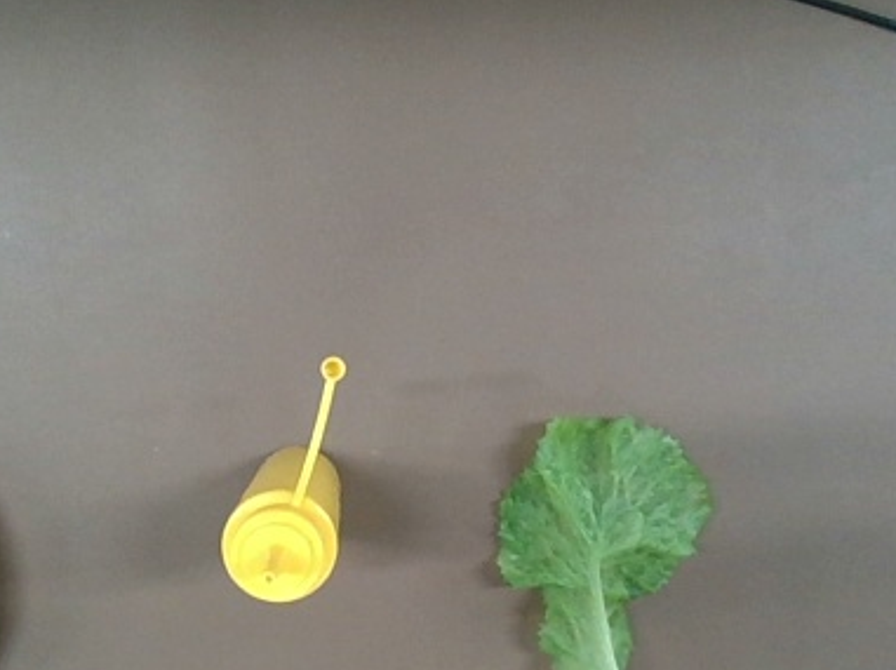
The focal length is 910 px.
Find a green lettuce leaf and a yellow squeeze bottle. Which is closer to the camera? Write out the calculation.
Green lettuce leaf: at (607, 508), depth ≈ 50.6 cm
Yellow squeeze bottle: at (283, 525), depth ≈ 36.5 cm
Comparison: 36.5 < 50.6
Closer to the camera: yellow squeeze bottle
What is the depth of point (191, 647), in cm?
52.1
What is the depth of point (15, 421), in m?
0.50
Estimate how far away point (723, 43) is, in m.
0.51
